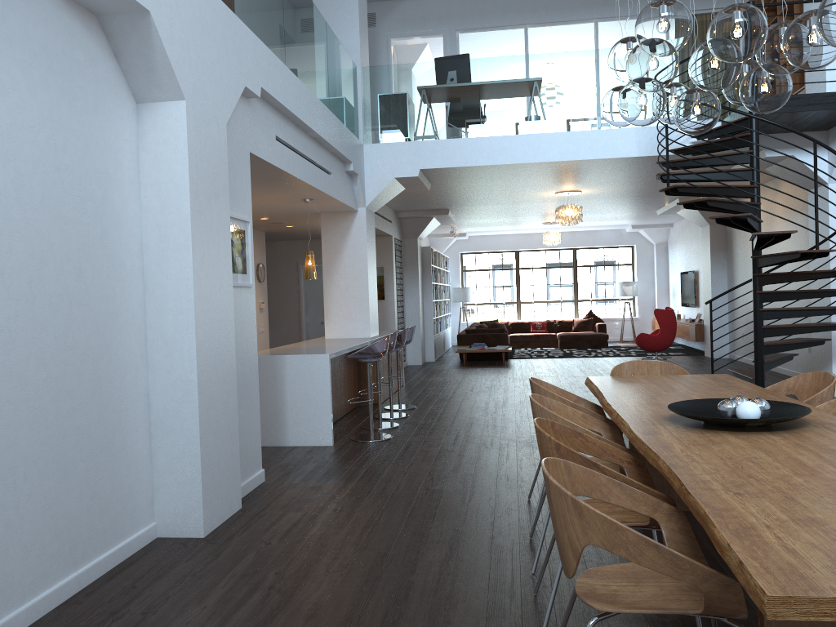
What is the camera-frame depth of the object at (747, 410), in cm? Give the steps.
Edge pixels: (735, 410), (761, 410)
Actual span parallel to the image plane ≈ 11.1 cm
Span in pixels = 761 - 735 = 26 px
Focal length ≈ 720 px
Distance = focal length × actual span / span in pixels = 720 × 11.1 / 26 = 307.4 cm
